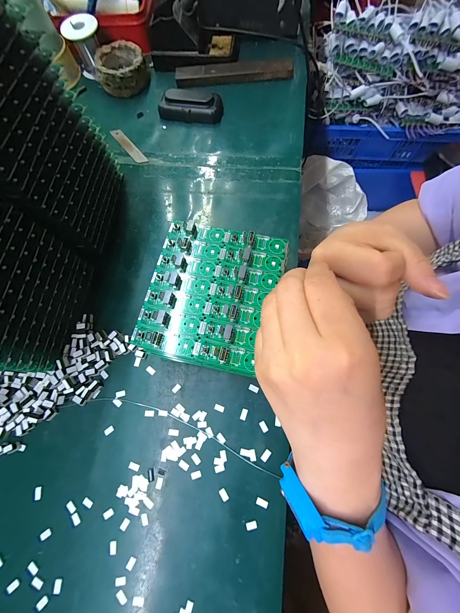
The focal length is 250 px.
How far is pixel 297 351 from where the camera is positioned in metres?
0.12

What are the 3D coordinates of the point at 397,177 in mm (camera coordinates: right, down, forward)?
(665, -512, 972)

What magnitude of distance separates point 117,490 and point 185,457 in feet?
0.27

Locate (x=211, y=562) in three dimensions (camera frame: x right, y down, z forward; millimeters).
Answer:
(-19, 259, 248)

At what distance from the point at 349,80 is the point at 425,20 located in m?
0.23

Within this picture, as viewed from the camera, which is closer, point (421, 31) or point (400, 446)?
point (400, 446)

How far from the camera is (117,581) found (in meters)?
0.25

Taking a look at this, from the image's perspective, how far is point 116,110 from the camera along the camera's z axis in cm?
44.1

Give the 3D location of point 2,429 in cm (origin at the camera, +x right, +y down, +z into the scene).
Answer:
(-27.1, 14.7, 29.2)

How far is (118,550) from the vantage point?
0.26 m

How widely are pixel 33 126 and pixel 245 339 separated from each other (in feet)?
0.99

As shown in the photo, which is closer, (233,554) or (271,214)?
(233,554)

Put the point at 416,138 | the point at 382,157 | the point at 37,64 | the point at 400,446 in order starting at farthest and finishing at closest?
the point at 382,157, the point at 416,138, the point at 37,64, the point at 400,446

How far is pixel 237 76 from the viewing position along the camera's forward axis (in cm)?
43.7

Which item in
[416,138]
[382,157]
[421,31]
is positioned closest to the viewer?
[421,31]

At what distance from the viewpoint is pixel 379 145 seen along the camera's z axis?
0.89 metres

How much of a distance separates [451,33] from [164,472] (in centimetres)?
127.9

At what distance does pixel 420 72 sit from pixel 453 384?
1.03 metres

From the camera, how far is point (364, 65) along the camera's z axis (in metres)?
0.76

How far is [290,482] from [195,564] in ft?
0.61

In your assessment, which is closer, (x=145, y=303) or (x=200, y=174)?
(x=145, y=303)

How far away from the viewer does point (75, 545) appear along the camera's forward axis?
26.0 centimetres

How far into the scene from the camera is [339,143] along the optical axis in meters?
0.90
